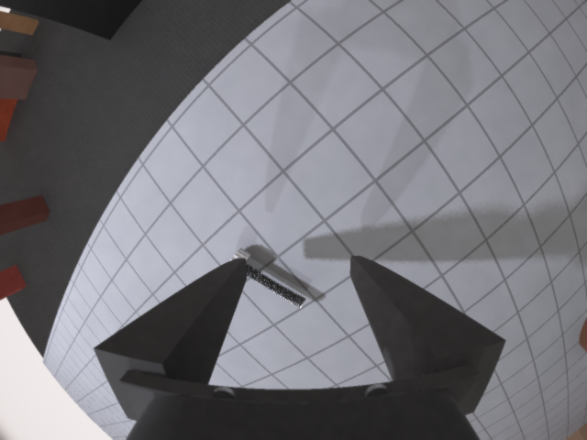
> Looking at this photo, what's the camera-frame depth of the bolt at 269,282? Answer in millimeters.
200 millimeters.
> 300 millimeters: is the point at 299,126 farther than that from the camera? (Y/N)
N.
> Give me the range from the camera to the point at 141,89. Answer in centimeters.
106.0 centimeters.
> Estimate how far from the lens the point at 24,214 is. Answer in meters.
1.179 meters.
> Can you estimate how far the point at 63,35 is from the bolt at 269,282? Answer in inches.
93.0 inches.
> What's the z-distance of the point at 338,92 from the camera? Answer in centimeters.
17.2 centimeters.
